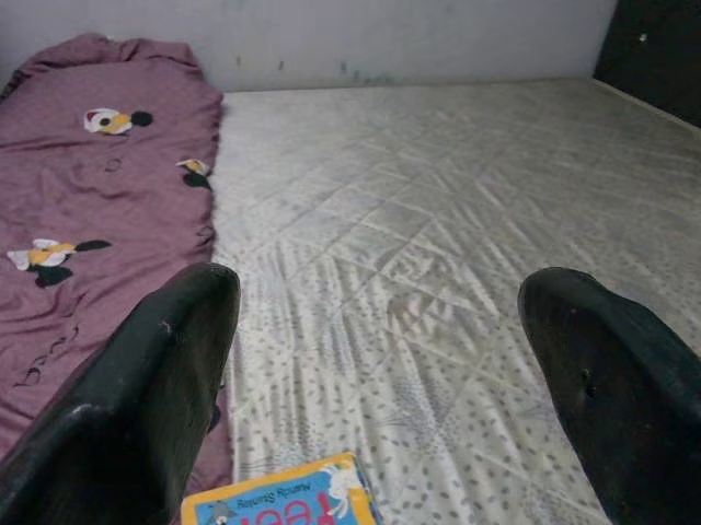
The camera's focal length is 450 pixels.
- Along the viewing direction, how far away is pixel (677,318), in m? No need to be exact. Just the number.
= 0.60
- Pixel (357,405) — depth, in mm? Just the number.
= 481
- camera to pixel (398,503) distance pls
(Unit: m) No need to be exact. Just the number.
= 0.40
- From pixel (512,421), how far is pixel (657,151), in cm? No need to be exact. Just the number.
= 88
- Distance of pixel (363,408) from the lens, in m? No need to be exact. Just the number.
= 0.48
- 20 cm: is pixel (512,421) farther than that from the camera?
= Yep
